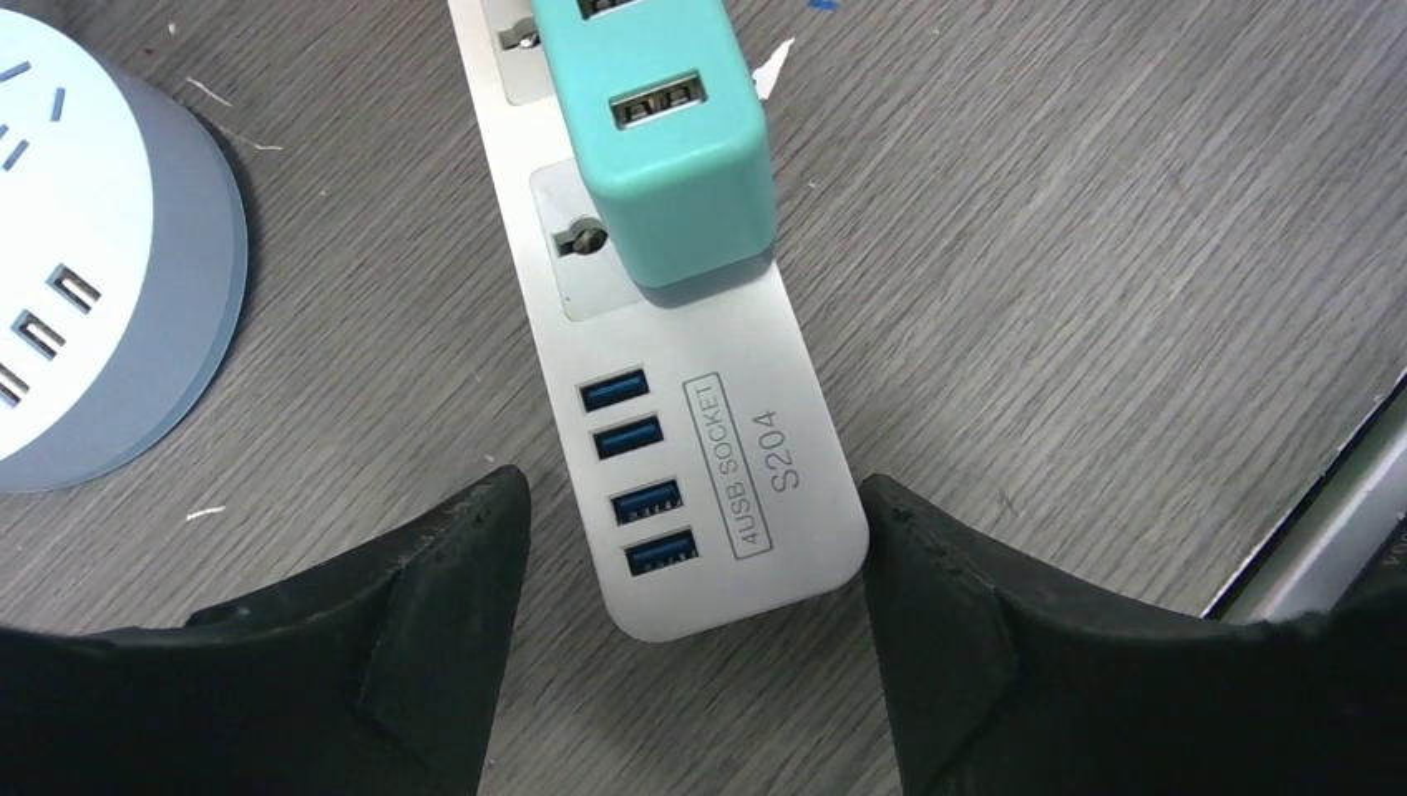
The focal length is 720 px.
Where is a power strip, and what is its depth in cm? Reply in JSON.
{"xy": [725, 526], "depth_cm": 12.1}
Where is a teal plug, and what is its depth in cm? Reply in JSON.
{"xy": [657, 95], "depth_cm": 9.3}
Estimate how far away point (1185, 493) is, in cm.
14.9
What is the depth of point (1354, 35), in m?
0.166
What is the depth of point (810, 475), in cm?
12.2
